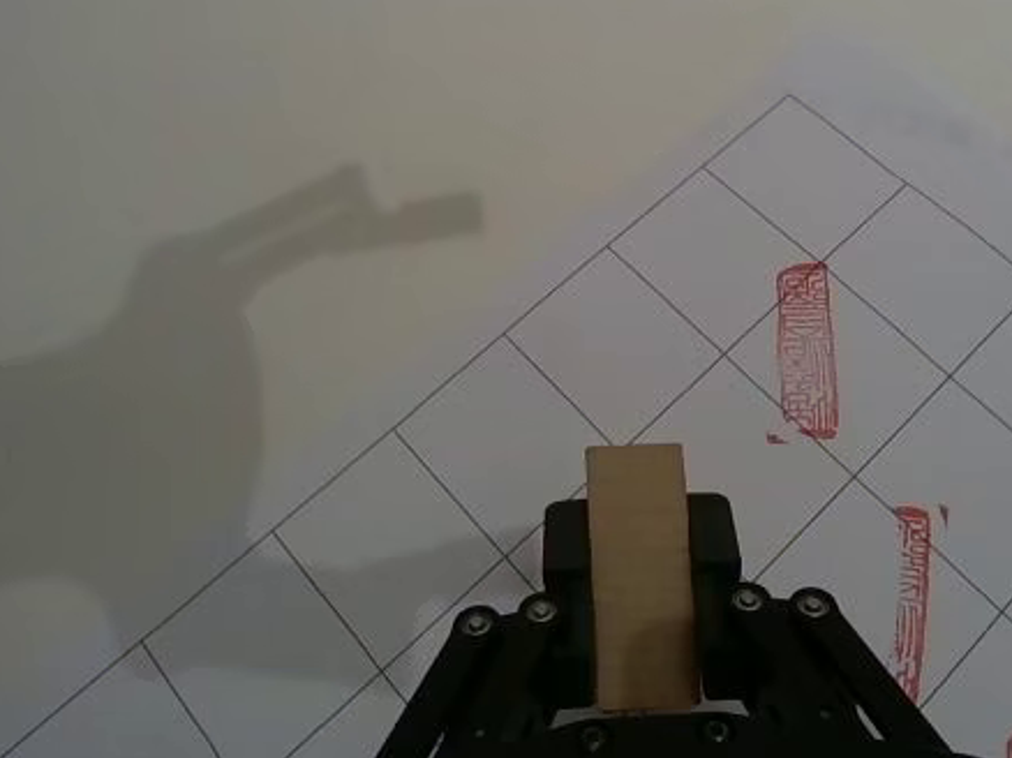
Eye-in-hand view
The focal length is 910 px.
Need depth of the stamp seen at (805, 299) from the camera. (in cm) 19.6 centimeters
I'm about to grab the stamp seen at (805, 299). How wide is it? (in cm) 1.2 centimeters
